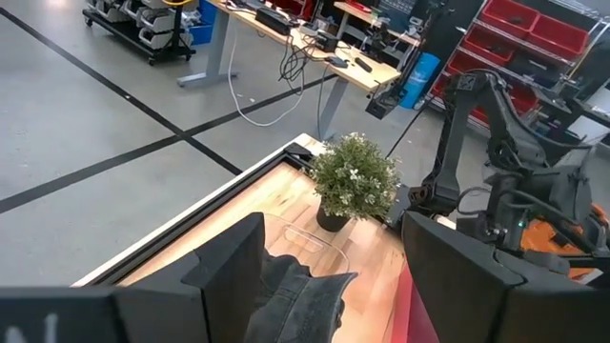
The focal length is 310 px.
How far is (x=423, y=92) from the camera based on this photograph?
179.06 inches

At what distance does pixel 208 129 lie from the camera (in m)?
2.42

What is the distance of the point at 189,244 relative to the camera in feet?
1.79

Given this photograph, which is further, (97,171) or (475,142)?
(475,142)

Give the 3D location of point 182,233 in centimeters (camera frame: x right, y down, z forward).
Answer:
(-22.6, 10.7, 55.6)

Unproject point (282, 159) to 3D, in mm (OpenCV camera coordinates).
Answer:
(-68, -41, 843)

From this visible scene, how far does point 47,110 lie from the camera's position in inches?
76.53

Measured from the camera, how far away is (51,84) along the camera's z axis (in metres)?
2.15

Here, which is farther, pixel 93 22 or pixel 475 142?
pixel 475 142

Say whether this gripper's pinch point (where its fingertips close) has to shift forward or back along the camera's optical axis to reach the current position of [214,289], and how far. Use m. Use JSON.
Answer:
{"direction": "back", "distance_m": 0.046}

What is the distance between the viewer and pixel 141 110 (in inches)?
90.59

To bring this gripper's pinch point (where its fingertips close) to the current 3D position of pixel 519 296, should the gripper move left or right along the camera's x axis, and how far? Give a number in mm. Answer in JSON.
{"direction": "right", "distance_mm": 29}

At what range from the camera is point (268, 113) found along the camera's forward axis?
116.25 inches

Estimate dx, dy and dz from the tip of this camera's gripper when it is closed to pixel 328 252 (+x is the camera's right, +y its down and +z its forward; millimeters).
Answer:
(34, 143, 539)

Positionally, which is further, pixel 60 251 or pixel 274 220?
pixel 60 251

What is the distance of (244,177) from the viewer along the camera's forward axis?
28.46 inches

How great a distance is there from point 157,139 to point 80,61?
1.16m

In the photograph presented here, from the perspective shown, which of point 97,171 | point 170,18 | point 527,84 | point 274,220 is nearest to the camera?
point 274,220

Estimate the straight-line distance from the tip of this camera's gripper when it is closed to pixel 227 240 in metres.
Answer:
0.04

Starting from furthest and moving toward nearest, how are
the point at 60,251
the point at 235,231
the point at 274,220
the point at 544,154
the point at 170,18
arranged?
the point at 170,18, the point at 60,251, the point at 274,220, the point at 544,154, the point at 235,231

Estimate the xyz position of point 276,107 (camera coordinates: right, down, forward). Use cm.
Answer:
(-31.0, -68.3, 311.9)

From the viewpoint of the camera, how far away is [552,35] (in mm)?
3863

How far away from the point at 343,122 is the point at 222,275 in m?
3.31

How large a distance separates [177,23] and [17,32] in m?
1.24

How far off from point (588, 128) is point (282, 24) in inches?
143.16

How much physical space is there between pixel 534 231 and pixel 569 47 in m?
2.96

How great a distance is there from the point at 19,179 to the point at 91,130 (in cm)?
54.5
